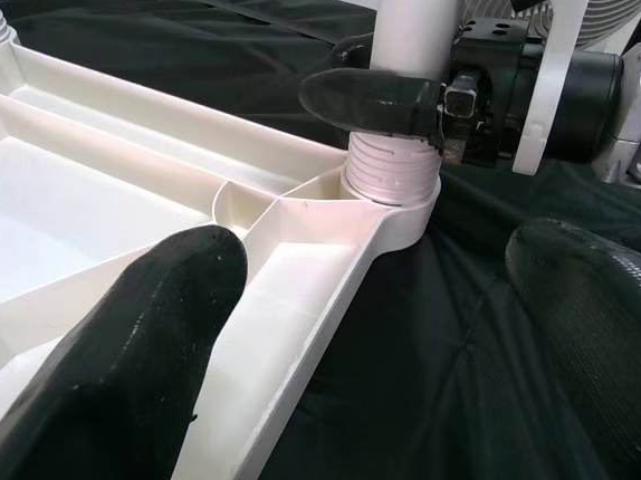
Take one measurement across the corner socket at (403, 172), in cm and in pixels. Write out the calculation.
Real span ≈ 4.7 cm
Edge pixels: (345, 165), (437, 176)
Apparent span = √((437 − 345)² + (176 − 165)²) = 93 px
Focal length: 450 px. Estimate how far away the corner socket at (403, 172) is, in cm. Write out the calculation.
Distance from the camera = focal length × real span ÷ apparent span = 450 × 4.7 ÷ 93 = 22.7 cm
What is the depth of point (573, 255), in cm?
8.0
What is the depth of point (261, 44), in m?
0.48
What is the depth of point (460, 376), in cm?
20.3
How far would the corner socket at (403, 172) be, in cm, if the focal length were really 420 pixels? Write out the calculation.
Distance from the camera = focal length × real span ÷ apparent span = 420 × 4.7 ÷ 93 = 21.2 cm
